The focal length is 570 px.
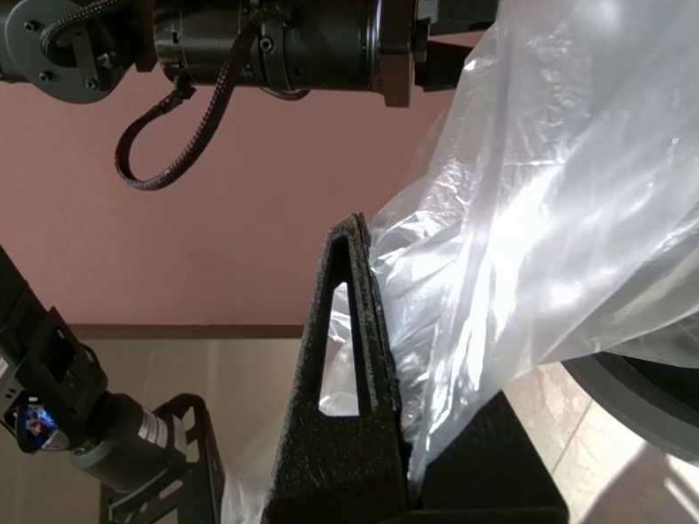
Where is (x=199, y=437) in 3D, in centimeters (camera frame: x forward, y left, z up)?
(59.7, 15.9, -18.6)

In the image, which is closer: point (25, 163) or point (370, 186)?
point (25, 163)

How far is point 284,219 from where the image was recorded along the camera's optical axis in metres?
0.759

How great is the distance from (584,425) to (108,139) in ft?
2.026

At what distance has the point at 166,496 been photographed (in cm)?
55.0

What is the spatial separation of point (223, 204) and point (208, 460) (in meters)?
0.314

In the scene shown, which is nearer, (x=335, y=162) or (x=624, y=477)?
(x=624, y=477)

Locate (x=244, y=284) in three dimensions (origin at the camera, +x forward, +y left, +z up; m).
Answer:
(0.799, 0.150, -0.032)

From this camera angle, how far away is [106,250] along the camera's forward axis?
71.1 centimetres

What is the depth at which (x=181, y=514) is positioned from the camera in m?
0.530

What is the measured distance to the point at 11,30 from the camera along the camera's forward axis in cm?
29.3

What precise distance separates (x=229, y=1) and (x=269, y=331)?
0.564m

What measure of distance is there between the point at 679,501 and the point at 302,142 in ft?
1.773

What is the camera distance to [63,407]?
48.7 centimetres

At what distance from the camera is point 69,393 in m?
0.495

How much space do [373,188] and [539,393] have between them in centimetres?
33.3

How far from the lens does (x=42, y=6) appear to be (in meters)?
0.287

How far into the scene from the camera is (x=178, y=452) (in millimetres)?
574

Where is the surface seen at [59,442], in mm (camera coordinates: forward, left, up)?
(489, 254, -158)

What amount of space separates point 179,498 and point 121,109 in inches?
16.35
